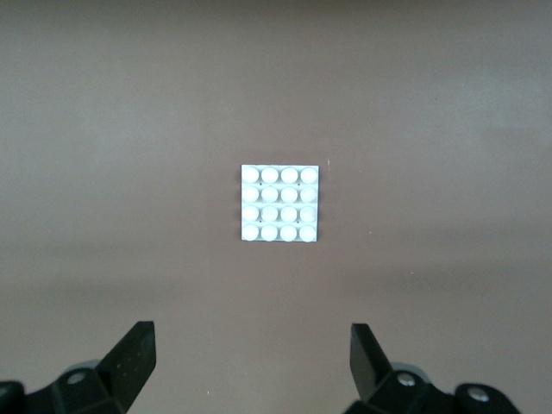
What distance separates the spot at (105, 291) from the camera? 599 mm or so.
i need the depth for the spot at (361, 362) Roughly 139 mm from the viewpoint.
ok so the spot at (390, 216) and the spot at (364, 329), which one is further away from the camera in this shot The spot at (390, 216) is the farther one.
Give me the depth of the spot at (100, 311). 604 mm, roughly.
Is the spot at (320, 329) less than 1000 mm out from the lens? Yes.
